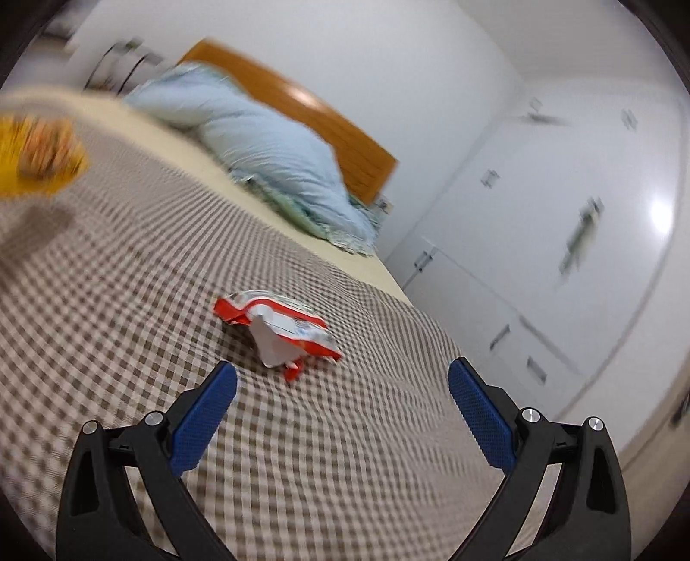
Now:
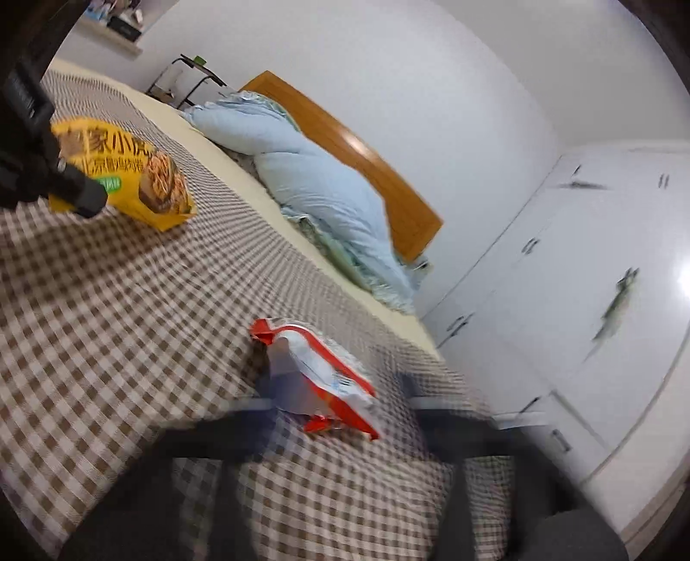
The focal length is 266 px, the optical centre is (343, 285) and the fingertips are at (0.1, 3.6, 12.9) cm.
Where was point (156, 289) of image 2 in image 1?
[112, 284]
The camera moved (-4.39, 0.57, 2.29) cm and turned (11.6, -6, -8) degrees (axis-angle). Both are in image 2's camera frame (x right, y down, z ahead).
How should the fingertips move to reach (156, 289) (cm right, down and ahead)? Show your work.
Match in image 1: (112, 284)
Lens distortion: too large to triangulate
Estimated depth ≈ 17.0 cm
Right of the camera ≈ -14.5 cm
Down from the camera ≈ 0.3 cm
Offset = (right, down, depth) - fingertips = (-14.5, 0.3, 17.0) - (0.1, 3.6, 12.9) = (-14.6, -3.3, 4.1) cm
Would the fingertips close on that exact spot? no
